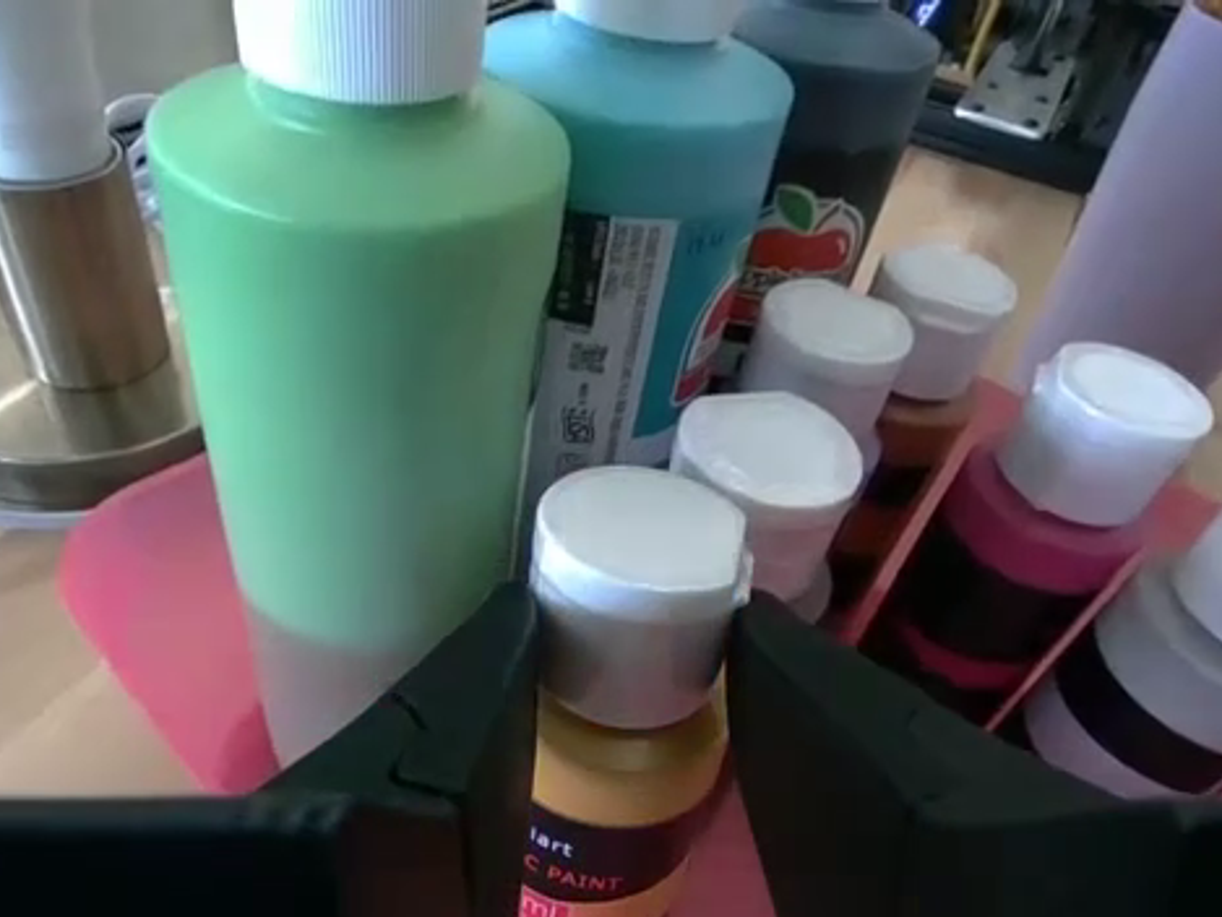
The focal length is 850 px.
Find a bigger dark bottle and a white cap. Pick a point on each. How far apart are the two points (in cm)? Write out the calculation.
Bigger dark bottle: at (853, 53), depth ≈ 14.4 cm
White cap: at (1113, 418), depth ≈ 13.7 cm
Gap in the image plane ≈ 7.5 cm
Depth gap = 14.4 − 13.7 = 0.7 cm
Distance = √(gap in the image plane² + depth gap²) = √(7.5² + 0.7²) = 7.5 cm
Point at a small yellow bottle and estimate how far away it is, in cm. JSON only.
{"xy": [639, 556], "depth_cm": 9.4}
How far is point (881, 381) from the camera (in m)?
0.14
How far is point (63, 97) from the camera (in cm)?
19.3
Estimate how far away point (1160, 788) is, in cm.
14.7
